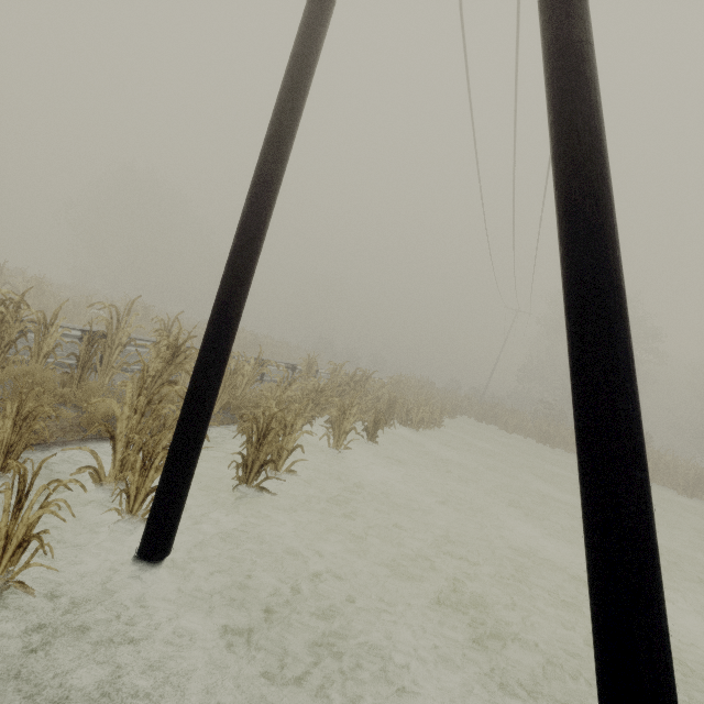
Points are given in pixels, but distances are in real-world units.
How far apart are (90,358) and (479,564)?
7.68 m

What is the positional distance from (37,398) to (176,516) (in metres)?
3.47

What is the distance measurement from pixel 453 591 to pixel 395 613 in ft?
4.20

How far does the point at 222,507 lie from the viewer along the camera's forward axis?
536cm

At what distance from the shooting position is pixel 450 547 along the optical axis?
642cm

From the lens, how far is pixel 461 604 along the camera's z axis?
4.74m

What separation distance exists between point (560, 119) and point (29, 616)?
511 cm

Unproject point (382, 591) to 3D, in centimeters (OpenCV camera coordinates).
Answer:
(39, 307, 452)

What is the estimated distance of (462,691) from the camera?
11.0 feet

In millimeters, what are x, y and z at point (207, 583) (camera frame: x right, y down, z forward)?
(-1538, 2462, 3742)

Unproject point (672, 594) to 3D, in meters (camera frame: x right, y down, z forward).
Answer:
(6.50, 4.92, 7.14)

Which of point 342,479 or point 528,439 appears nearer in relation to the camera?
point 342,479

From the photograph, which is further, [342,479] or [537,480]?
[537,480]

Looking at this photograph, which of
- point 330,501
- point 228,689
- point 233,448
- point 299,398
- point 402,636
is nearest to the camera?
point 228,689

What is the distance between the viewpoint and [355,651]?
11.3ft

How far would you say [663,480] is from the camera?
64.6 feet

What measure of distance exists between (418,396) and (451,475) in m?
8.85

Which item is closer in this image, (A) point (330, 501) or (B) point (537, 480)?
(A) point (330, 501)

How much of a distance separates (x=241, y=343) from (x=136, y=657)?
25.0 meters

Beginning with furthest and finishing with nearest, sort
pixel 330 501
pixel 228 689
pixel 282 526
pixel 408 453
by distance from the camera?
pixel 408 453, pixel 330 501, pixel 282 526, pixel 228 689

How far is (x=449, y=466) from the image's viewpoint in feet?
41.1
